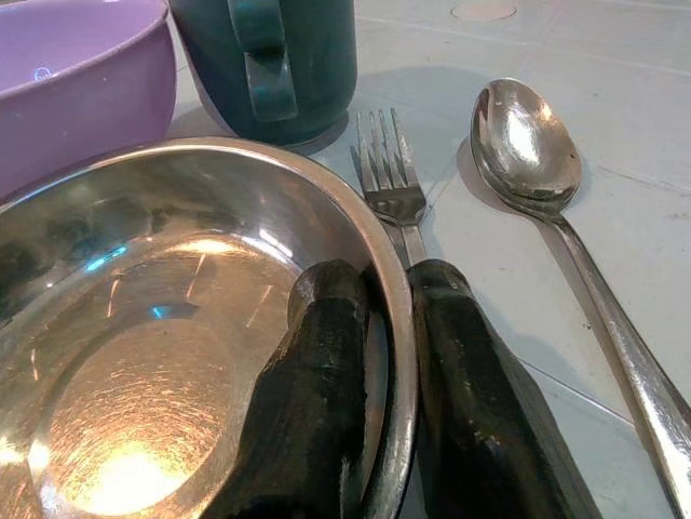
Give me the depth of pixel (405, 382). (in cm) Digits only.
7.3
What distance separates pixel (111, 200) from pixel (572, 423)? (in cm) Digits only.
14.7
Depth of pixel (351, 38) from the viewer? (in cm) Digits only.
18.4
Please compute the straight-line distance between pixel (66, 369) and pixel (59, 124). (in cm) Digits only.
7.1
